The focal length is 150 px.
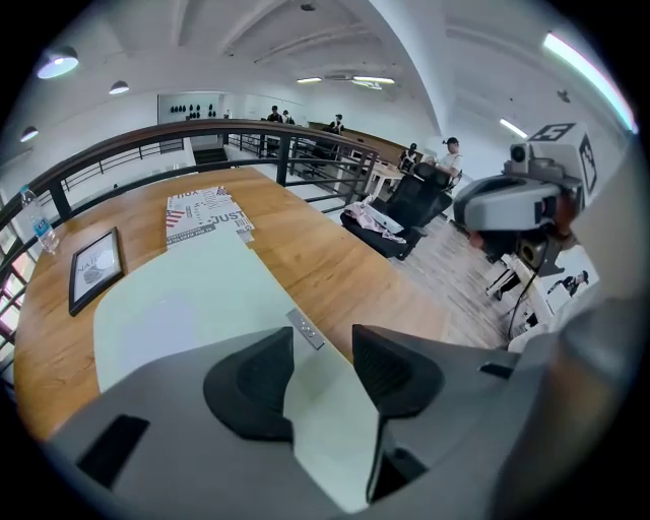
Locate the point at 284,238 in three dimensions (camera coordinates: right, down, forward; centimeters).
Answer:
(-8.9, -4.0, 35.6)

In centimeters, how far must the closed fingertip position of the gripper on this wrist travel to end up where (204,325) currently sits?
14.7

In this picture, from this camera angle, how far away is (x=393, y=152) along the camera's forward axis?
4.317m

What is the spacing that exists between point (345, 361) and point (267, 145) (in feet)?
15.293

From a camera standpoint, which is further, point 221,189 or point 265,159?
point 265,159

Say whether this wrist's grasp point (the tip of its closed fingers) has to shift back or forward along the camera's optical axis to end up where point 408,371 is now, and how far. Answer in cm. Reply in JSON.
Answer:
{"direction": "back", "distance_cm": 5.7}

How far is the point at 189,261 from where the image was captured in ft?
0.604

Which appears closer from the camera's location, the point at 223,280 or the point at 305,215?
the point at 223,280

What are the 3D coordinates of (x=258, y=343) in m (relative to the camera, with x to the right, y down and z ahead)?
(-0.032, 0.045, 0.067)

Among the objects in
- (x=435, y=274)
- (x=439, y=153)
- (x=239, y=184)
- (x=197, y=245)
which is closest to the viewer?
(x=197, y=245)

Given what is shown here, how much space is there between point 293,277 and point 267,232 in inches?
5.71

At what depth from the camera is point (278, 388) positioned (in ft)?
0.233

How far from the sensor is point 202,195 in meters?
0.341

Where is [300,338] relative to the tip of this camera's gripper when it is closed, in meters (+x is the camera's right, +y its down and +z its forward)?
(-0.033, 0.041, 0.047)

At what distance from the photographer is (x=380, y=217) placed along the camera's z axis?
45.33 inches

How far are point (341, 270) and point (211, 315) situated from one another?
25.0cm

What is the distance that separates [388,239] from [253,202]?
969mm

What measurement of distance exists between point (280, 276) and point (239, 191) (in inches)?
15.26

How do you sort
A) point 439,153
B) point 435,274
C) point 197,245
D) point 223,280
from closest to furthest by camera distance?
point 223,280 < point 197,245 < point 435,274 < point 439,153

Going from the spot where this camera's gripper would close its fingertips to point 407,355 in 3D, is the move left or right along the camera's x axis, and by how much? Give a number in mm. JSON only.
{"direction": "right", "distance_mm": 30}

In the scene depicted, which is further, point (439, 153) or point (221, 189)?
point (439, 153)

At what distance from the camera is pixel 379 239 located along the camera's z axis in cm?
105.9

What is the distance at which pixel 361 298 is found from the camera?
286 mm

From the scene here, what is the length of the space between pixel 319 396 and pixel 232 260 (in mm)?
204

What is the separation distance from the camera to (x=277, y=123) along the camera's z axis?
2.368 feet

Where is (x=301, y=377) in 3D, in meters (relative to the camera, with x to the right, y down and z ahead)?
(-0.021, 0.123, 0.129)

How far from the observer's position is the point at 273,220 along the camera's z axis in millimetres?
394
